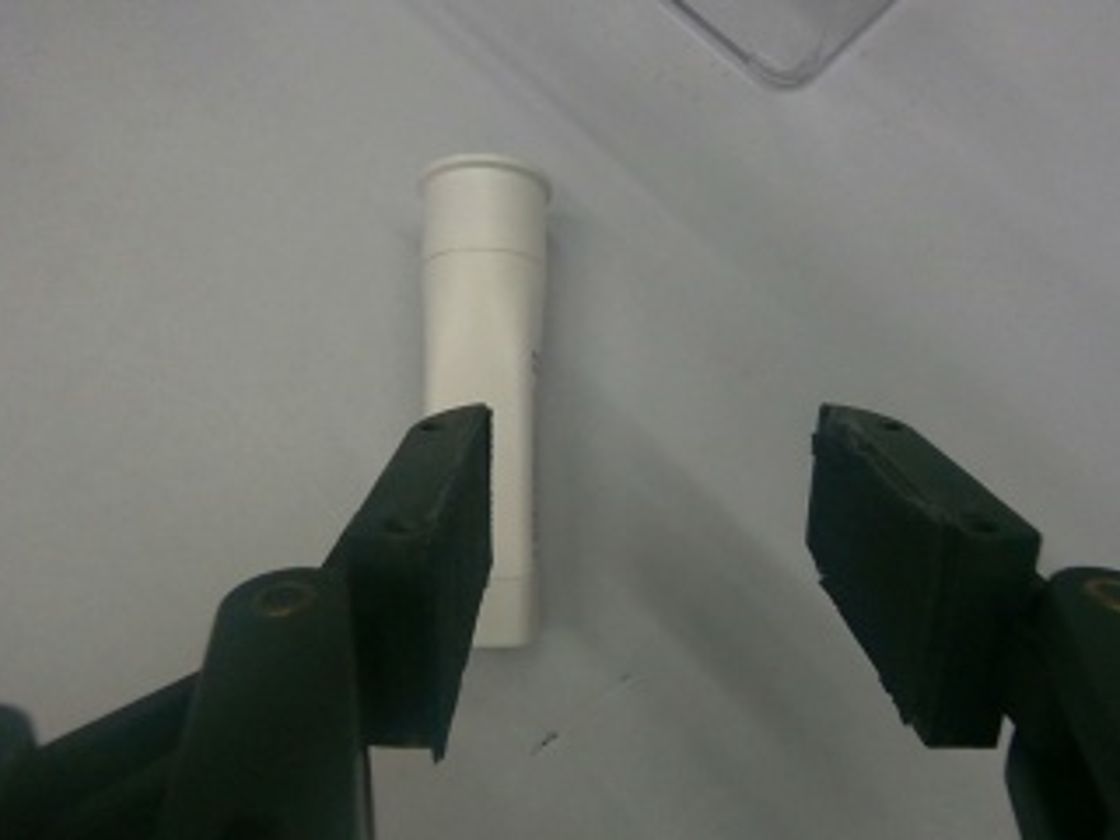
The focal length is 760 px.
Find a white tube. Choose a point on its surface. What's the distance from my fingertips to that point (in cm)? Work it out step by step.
Where the fingertips would meet: pixel (642, 477), depth ≈ 11.2 cm
White tube: pixel (484, 376), depth ≈ 14.2 cm
Ahead = object depth - fingertip depth = 14.2 - 11.2 = 3.0 cm
Right of the fingertips ≈ -2.7 cm
Down from the fingertips ≈ -1.7 cm
Total distance = √(ahead² + right² + down²) = √(3.0² + (-2.7)² + (-1.7)²) = 4.4 cm
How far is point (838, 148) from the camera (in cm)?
16.6
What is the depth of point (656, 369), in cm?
15.9
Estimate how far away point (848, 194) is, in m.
0.164
